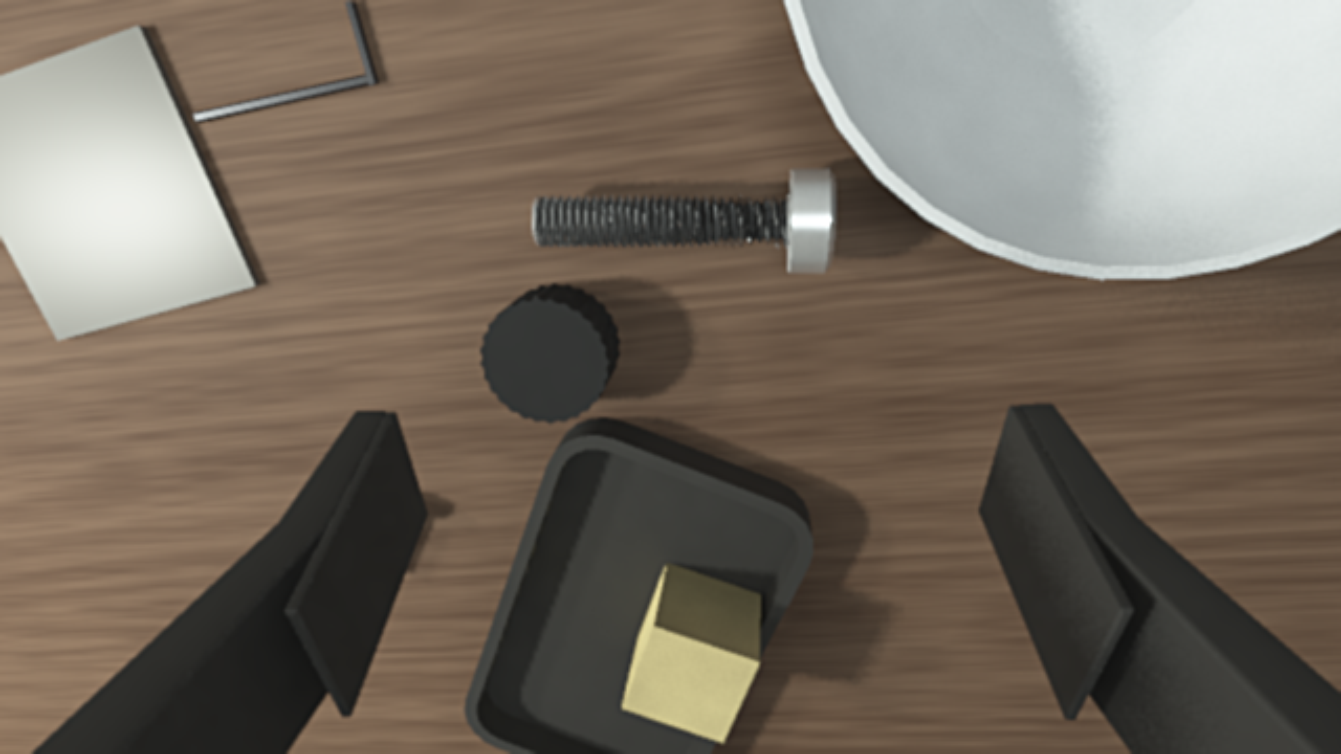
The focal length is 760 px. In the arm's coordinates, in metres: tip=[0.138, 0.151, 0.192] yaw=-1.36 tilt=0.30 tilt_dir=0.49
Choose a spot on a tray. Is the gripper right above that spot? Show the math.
Tray: pixel (617, 583)
Spot straight below the gripper: (730, 286)
Error right in the picture ≈ -0.042 m
Error up in the picture ≈ -0.115 m
Picture right, in the arm's axes = (cos(yaw), sin(yaw)) = (cos(-1.36), sin(-1.36)) = (0.209, -0.978)
Picture up, in the arm's axes = (-sin(yaw), cos(yaw)) = (0.978, 0.209)
Move = error right × picture right + error up × picture up = -0.042 × (0.209, -0.978) + (-0.115) × (0.978, 0.209) = (-0.121, 0.017) m
Goal = tip + move = (0.138, 0.151) + (-0.121, 0.017) = (0.017, 0.168) m
Length of the move = √((-0.121)² + 0.017²) = 0.122 m
Lined up (within 0.02 m)? 0.122 ≥ 0.02, so no
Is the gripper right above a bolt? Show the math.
Bolt: pixel (700, 220)
Spot straight below the gripper: (730, 286)
Error right in the picture ≈ -0.008 m
Error up in the picture ≈ 0.024 m
Picture right, in the arm's axes = (cos(yaw), sin(yaw)) = (cos(-1.36), sin(-1.36)) = (0.209, -0.978)
Picture up, in the arm's axes = (-sin(yaw), cos(yaw)) = (0.978, 0.209)
Move = error right × picture right + error up × picture up = -0.008 × (0.209, -0.978) + 0.024 × (0.978, 0.209) = (0.022, 0.013) m
Goal = tip + move = (0.138, 0.151) + (0.022, 0.013) = (0.160, 0.164) m
Length of the move = √(0.022² + 0.013²) = 0.026 m
Lined up (within 0.02 m)? 0.026 ≥ 0.02, so no
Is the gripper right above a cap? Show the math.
Cap: pixel (550, 352)
Spot straight below the gripper: (730, 286)
Error right in the picture ≈ -0.056 m
Error up in the picture ≈ -0.017 m
Picture right, in the arm's axes = (cos(yaw), sin(yaw)) = (cos(-1.36), sin(-1.36)) = (0.209, -0.978)
Picture up, in the arm's axes = (-sin(yaw), cos(yaw)) = (0.978, 0.209)
Move = error right × picture right + error up × picture up = -0.056 × (0.209, -0.978) + (-0.017) × (0.978, 0.209) = (-0.028, 0.051) m
Goal = tip + move = (0.138, 0.151) + (-0.028, 0.051) = (0.110, 0.202) m
Length of the move = √((-0.028)² + 0.051²) = 0.058 m
Lined up (within 0.02 m)? 0.058 ≥ 0.02, so no
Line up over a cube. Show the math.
Cube: pixel (696, 654)
Spot straight below the gripper: (730, 286)
Error right in the picture ≈ -0.009 m
Error up in the picture ≈ -0.115 m
Picture right, in the arm's axes = (cos(yaw), sin(yaw)) = (cos(-1.36), sin(-1.36)) = (0.209, -0.978)
Picture up, in the arm's axes = (-sin(yaw), cos(yaw)) = (0.978, 0.209)
Move = error right × picture right + error up × picture up = -0.009 × (0.209, -0.978) + (-0.115) × (0.978, 0.209) = (-0.114, -0.015) m
Goal = tip + move = (0.138, 0.151) + (-0.114, -0.015) = (0.024, 0.136) m
Length of the move = √((-0.114)² + (-0.015)²) = 0.115 m
Lined up before moving (within 0.02 m)? 0.115 ≥ 0.02, so no
